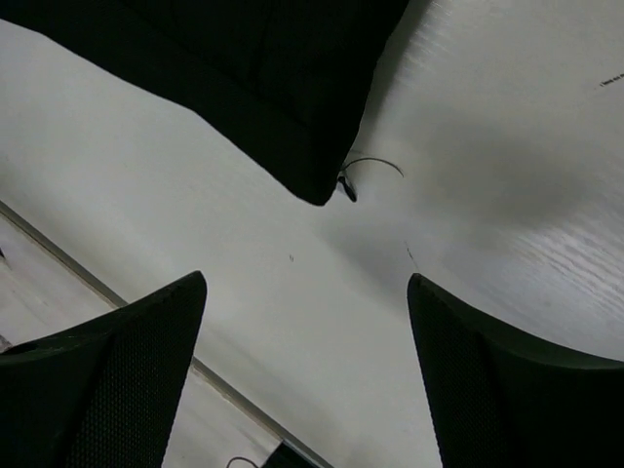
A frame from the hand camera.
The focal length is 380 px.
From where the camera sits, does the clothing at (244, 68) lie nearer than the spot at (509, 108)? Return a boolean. false
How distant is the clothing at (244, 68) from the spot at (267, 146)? My estimate is 3.3 centimeters.
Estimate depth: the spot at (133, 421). Maybe 9.2 centimeters.
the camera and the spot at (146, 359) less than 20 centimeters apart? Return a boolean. true
